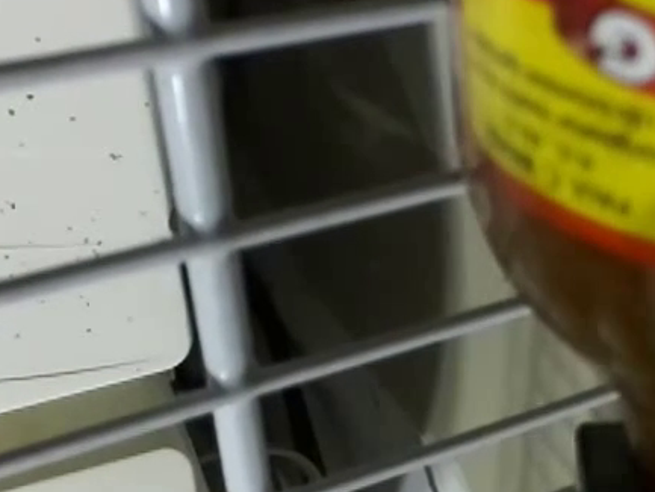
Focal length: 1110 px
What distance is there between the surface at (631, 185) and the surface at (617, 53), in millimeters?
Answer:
12 millimeters
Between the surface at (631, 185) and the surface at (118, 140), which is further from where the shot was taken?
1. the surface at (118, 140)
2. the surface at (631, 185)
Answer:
1. the surface at (118, 140)
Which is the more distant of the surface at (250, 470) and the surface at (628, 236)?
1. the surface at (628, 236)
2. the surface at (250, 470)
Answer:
2. the surface at (250, 470)
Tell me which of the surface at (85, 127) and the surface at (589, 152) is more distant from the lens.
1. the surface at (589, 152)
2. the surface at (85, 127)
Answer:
2. the surface at (85, 127)
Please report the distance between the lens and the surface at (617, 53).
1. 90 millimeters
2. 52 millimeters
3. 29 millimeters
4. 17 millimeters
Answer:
1. 90 millimeters
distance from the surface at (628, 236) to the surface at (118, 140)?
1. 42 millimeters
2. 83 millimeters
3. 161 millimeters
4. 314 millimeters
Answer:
4. 314 millimeters
